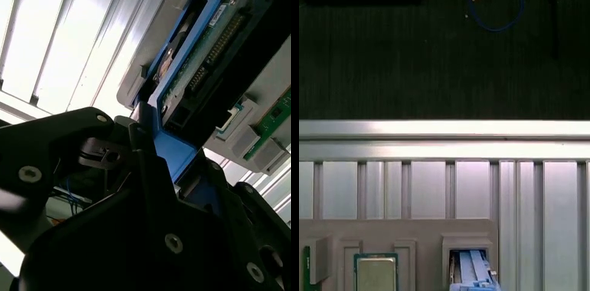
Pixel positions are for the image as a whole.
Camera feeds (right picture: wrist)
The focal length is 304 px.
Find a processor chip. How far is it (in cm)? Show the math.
Pixel: (375, 275)
Edges: (354, 275), (397, 275)
Size in pixels = 397 - 354 = 43 px
Actual size ≈ 3.6 cm
Distance = focal length * actual size / size in pixels = 304 * 3.6 / 43 = 25.5 cm
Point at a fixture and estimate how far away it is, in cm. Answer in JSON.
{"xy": [419, 234], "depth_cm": 26.2}
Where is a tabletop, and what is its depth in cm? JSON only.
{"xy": [579, 227], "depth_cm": 27.4}
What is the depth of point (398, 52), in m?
1.069
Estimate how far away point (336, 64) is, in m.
1.069
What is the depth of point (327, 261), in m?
0.258
